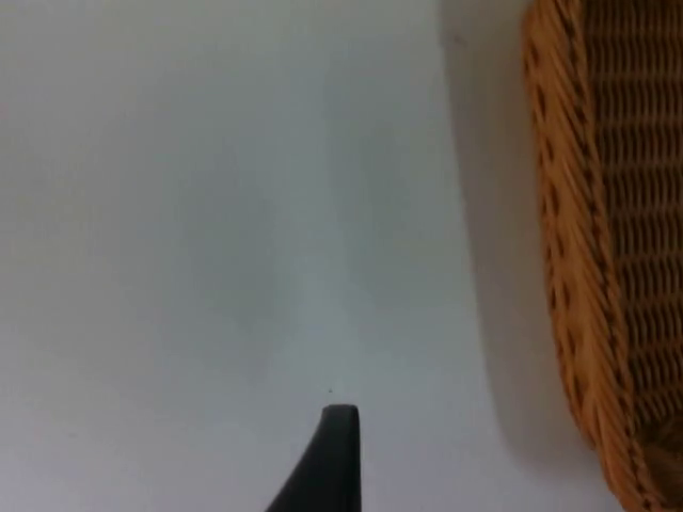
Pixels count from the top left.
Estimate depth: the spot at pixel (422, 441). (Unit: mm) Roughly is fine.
308 mm

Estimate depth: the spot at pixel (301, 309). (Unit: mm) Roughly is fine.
296 mm

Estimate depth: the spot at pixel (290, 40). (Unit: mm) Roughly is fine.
305 mm

